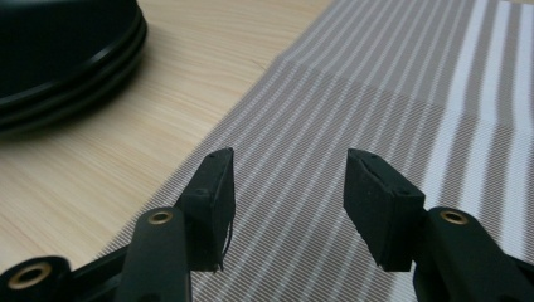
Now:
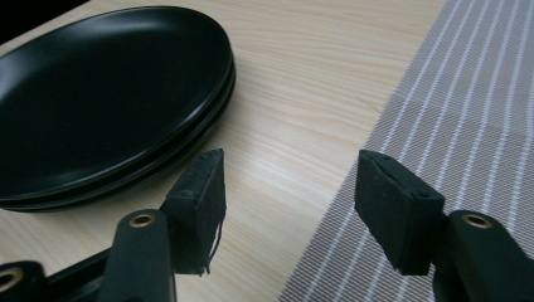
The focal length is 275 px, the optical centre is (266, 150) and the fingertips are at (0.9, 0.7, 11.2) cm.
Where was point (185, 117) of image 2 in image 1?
[90, 57]
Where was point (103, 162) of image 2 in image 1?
[1, 90]
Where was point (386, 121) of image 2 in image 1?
[267, 76]
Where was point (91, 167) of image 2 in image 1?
out of view
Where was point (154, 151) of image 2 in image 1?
[59, 86]
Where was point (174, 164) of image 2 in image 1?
[82, 101]
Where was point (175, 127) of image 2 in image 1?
[80, 64]
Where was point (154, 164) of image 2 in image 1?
[60, 99]
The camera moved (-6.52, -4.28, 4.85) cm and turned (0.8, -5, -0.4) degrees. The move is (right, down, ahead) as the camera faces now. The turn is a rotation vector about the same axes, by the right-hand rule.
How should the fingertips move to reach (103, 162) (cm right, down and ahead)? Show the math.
Same point in image 1: (1, 90)
Lens distortion: small
Corrected for the turn = (1, 90) rotated by (-0.8, 5, 0.4) degrees = (45, 97)
Disparity in y = 97 - 162 = -65 px
Pixels from centre = 97 - 150 = -53 px
Depth = (focal length × move down - pixels from centre × move ahead) / disparity = (275 × (-4.28) - (-53) × 4.85) / (-65) = (-1177 - (-257.05)) / (-65) = -919.95 / (-65) = 14.2 cm
Right of the camera = (x - centre x) × depth / focal length = (103 - 266) × 14.2 / 275 = -8.4 cm
Down from the camera = (y - centre y) × depth / focal length = (162 - 150) × 14.2 / 275 = 0.6 cm
Offset = (right, down, depth) - fingertips = (-8.4, 0.6, 14.2) - (0.9, 0.7, 11.2) = (-9.3, -0.1, 3.0) cm
Between the fingers? no
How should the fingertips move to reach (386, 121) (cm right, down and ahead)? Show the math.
Same point in image 1: (267, 76)
Lens distortion: small
Corrected for the turn = (267, 76) rotated by (-0.8, 5, 0.4) degrees = (292, 80)
Disparity in x = 292 - 386 = -94 px
Pixels from centre = 292 - 266 = 26 px
Depth = (focal length × move right - pixels from centre × move ahead) / disparity = (275 × (-6.52) - 26 × 4.85) / (-94) = (-1793 - 126.1) / (-94) = -1919.1 / (-94) = 20.4 cm
Right of the camera = (x - centre x) × depth / focal length = (386 - 266) × 20.4 / 275 = 8.9 cm
Down from the camera = (y - centre y) × depth / focal length = (121 - 150) × 20.4 / 275 = -2.2 cm
Offset = (right, down, depth) - fingertips = (8.9, -2.2, 20.4) - (0.9, 0.7, 11.2) = (8.0, -2.9, 9.2) cm
Between the fingers? no
